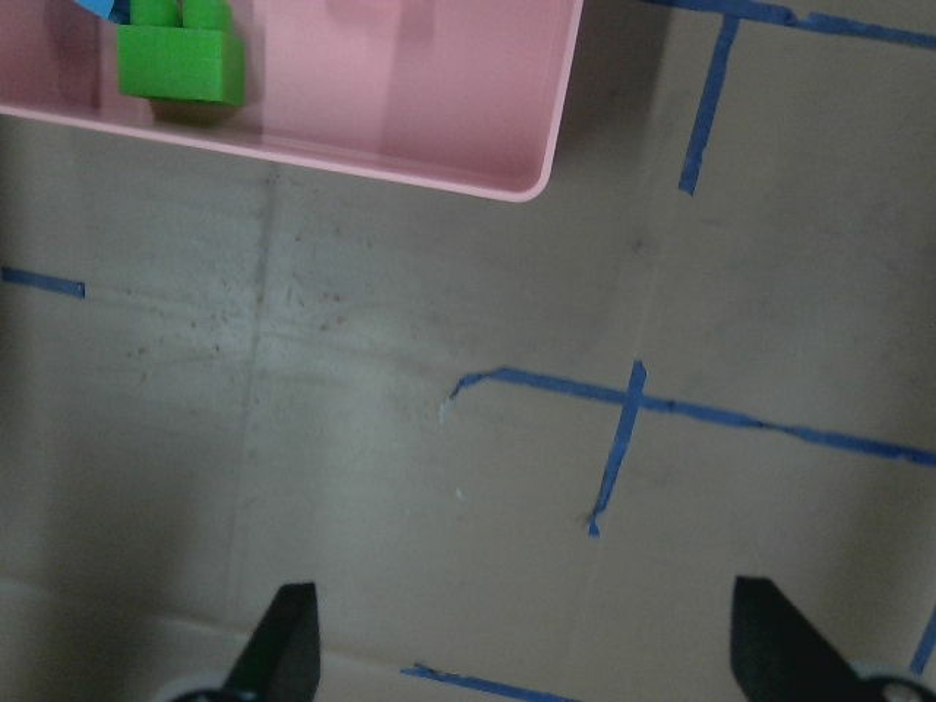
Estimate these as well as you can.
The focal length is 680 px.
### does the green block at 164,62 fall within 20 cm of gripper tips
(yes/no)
No

